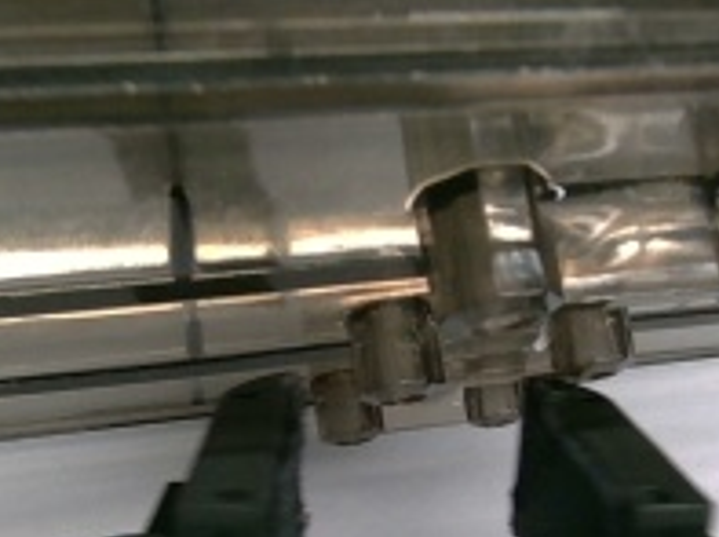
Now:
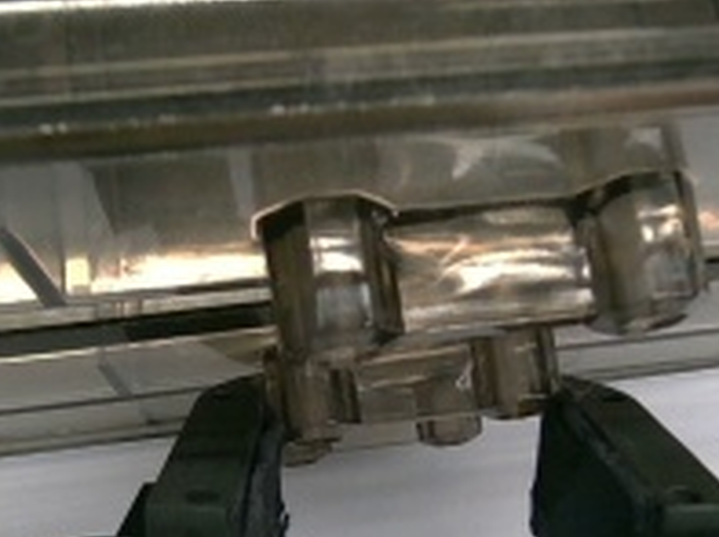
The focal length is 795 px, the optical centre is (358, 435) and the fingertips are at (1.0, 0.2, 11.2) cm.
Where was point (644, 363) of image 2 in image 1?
[673, 349]
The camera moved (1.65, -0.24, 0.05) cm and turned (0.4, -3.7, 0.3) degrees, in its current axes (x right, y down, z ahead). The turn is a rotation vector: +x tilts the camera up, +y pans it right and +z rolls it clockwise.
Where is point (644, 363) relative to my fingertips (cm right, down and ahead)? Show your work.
Match in image 1: (673, 349)
Lens distortion: small
With the camera's turn undone = (673, 349) rotated by (-0.4, 3.7, -0.3) degrees = (733, 350)
Parallax in x = 733 - 644 = 89 px
Pixels from centre = 733 - 358 = 375 px
Depth = (focal length × move right - pixels from centre × move ahead) / parallax = (795 × 1.65 - 375 × 0.05) / 89 = (1311.75 - 18.75) / 89 = 1293 / 89 = 14.5 cm
Right of the camera = (x - centre x) × depth / focal length = (644 - 358) × 14.5 / 795 = 5.2 cm
Down from the camera = (y - centre y) × depth / focal length = (363 - 435) × 14.5 / 795 = -1.3 cm
Offset = (right, down, depth) - fingertips = (5.2, -1.3, 14.5) - (1.0, 0.2, 11.2) = (4.2, -1.5, 3.3) cm
Between the fingers? no
